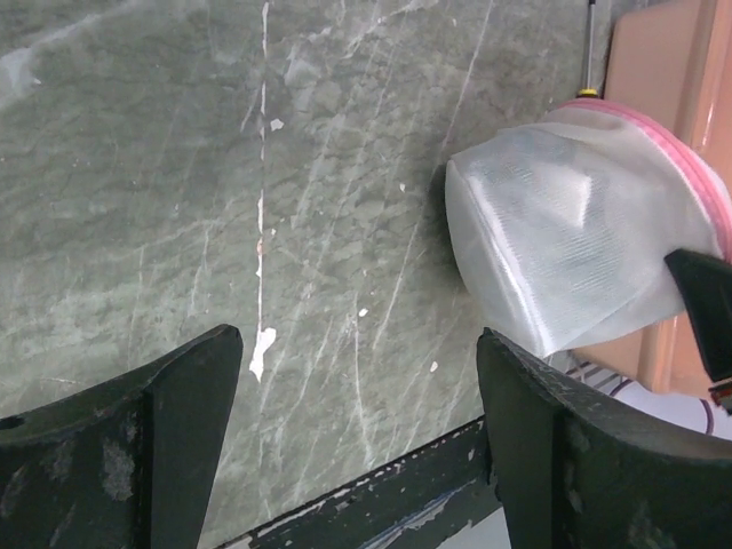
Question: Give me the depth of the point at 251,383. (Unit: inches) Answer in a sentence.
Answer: The camera is separated from the point at 251,383 by 11.8 in.

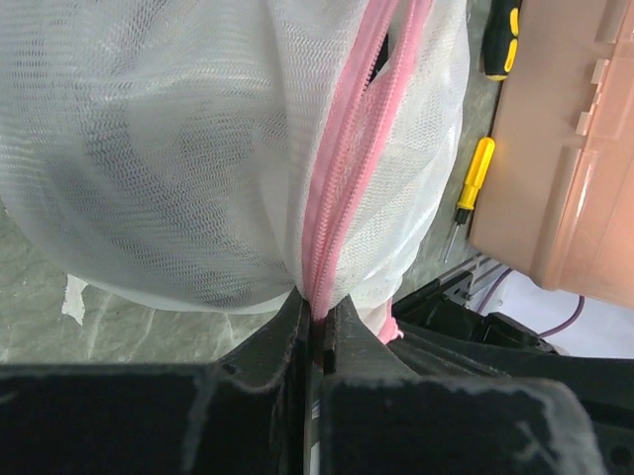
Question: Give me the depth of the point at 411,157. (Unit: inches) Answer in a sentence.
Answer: The camera is separated from the point at 411,157 by 5.4 in.

